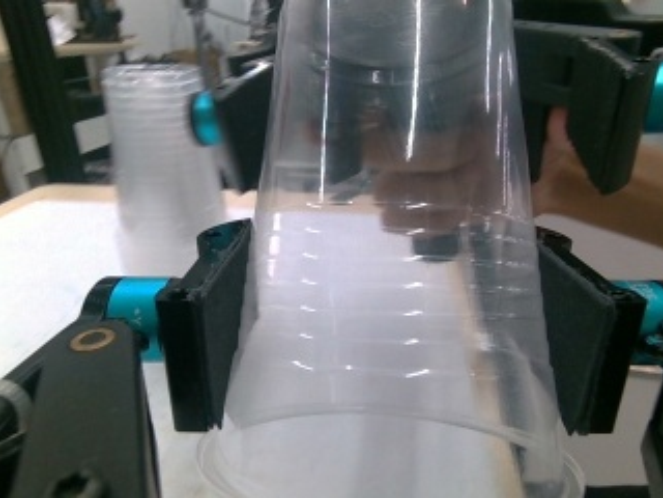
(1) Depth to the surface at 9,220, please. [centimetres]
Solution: 51.6 cm or so.
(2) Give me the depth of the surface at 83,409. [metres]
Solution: Maybe 0.057 m.
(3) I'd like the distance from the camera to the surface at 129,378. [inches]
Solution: The surface at 129,378 sits about 2.5 in away.
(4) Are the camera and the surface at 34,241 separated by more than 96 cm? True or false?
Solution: false
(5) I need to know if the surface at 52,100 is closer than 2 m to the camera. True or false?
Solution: true
